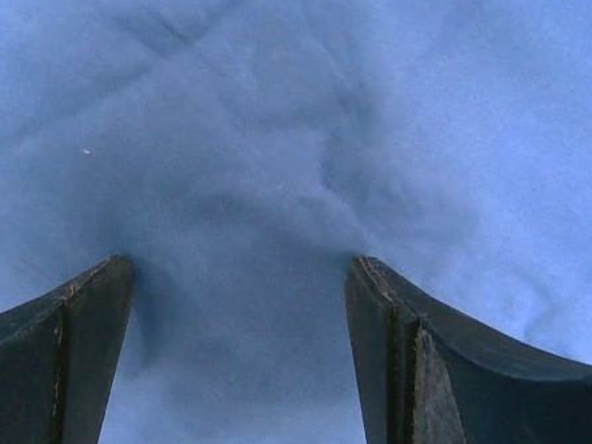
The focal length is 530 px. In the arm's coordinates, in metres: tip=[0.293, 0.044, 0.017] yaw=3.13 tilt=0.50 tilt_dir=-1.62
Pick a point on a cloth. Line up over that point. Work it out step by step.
Cloth: at (246, 84)
Going straight down, the gripper lands at: (237, 265)
Error right in the image: about 0.002 m
Error up in the image: about 0.052 m
Image right, in the arm's axes = (cos(yaw), sin(yaw)) = (cos(3.13), sin(3.13)) = (-1.000, 0.012)
Image up, in the arm's axes = (-sin(yaw), cos(yaw)) = (-0.012, -1.000)
Move = error right * image right + error up * image up = 0.002 * (-1.000, 0.012) + 0.052 * (-0.012, -1.000) = (-0.003, -0.052) m
Target = tip + move = (0.293, 0.044) + (-0.003, -0.052) = (0.290, -0.008) m
Length of the move = sqrt((-0.003)^2 + (-0.052)^2) = 0.052 m
Lined up to begin with (within 0.02 m)? 0.052 >= 0.02, so no
